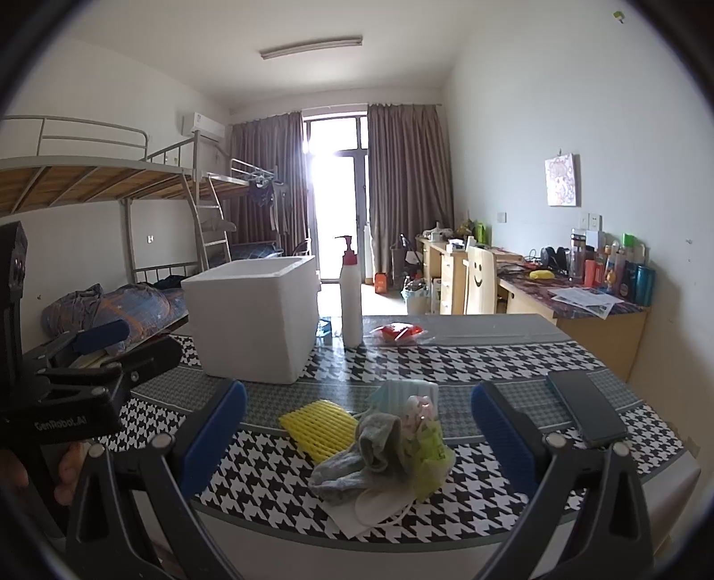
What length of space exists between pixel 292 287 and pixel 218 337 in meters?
0.14

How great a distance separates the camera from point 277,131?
3.43m

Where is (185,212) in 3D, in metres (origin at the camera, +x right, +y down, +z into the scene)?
(-2.189, -1.162, 2.837)

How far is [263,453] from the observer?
0.812 feet

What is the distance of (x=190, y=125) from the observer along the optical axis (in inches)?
95.04

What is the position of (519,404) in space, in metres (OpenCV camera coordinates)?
(0.213, 0.133, 0.297)

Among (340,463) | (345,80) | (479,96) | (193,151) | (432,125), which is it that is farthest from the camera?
(432,125)

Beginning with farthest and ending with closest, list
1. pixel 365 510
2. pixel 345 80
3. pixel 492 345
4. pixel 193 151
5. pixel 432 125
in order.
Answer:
pixel 432 125 > pixel 345 80 > pixel 193 151 > pixel 492 345 > pixel 365 510

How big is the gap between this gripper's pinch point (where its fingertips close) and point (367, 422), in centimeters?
9.1

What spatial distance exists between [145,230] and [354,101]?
3302 mm

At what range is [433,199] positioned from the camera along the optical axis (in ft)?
11.78

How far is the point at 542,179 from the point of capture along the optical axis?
132.3 centimetres

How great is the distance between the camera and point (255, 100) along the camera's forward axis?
10.443ft

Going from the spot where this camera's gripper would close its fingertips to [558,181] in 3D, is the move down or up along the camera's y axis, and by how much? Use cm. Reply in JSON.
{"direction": "up", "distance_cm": 74.4}

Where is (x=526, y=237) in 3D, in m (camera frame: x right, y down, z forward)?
(1.219, -0.484, 1.668)

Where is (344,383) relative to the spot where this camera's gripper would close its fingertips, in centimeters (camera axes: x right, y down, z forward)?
(-2.0, 7.8, 25.2)

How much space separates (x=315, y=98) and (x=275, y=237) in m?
2.26

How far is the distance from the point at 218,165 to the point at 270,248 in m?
1.65

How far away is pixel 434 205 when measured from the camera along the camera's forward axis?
361.3 centimetres

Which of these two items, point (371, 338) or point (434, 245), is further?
point (434, 245)

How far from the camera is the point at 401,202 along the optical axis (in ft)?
11.92

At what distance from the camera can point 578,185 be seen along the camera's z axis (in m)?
0.98

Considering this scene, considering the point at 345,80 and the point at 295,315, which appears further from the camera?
the point at 345,80

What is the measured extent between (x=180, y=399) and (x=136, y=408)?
7.9cm

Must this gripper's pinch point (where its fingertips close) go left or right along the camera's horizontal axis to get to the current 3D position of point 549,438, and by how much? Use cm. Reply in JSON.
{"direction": "right", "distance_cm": 5.8}

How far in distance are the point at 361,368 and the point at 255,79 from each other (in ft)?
13.31

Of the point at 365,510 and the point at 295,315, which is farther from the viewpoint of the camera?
the point at 295,315
